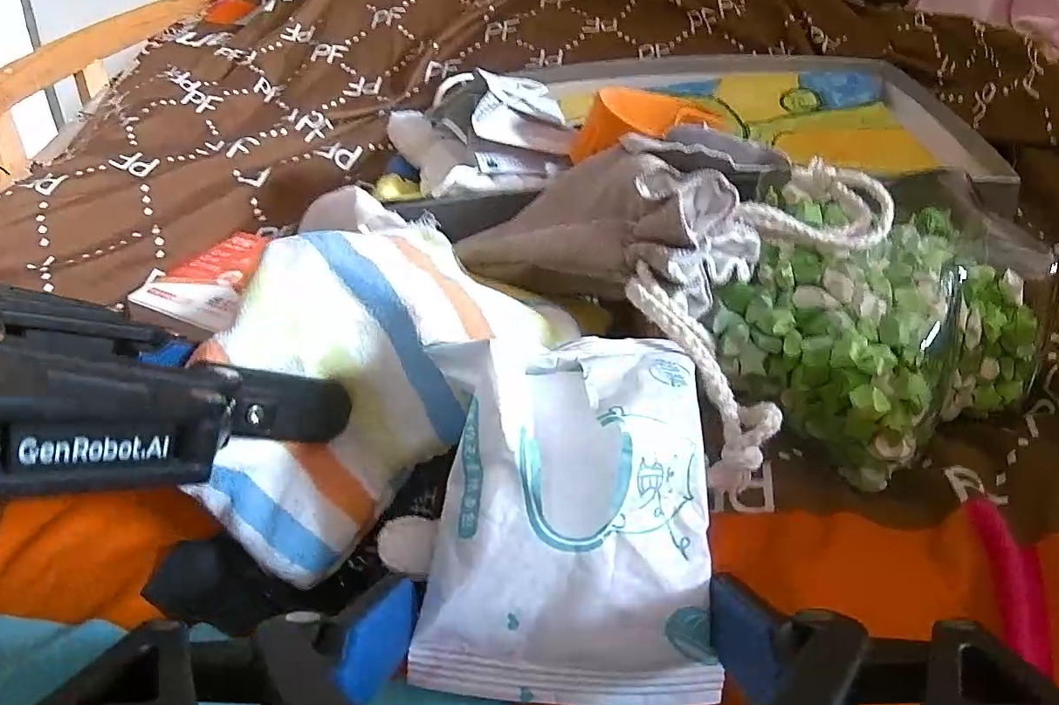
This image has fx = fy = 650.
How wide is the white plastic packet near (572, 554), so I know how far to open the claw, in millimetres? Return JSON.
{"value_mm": 59}
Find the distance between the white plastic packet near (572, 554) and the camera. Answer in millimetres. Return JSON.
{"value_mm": 134}
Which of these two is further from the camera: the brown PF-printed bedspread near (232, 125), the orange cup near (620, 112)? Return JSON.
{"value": "brown PF-printed bedspread"}
